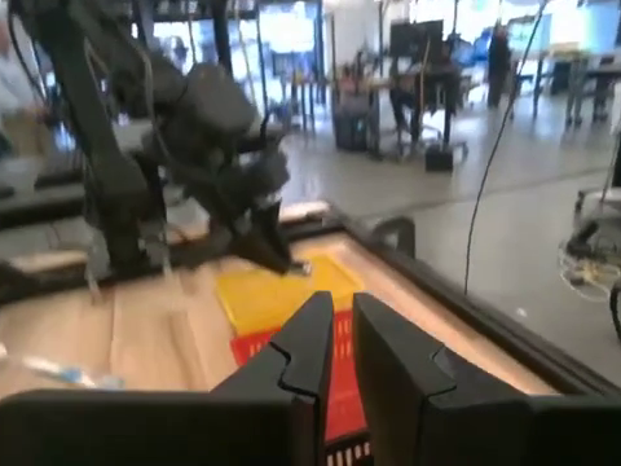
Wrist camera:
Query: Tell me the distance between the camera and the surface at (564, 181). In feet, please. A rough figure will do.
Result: 12
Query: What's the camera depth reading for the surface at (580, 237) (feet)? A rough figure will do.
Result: 8
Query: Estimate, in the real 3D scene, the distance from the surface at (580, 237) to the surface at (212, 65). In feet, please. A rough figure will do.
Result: 9
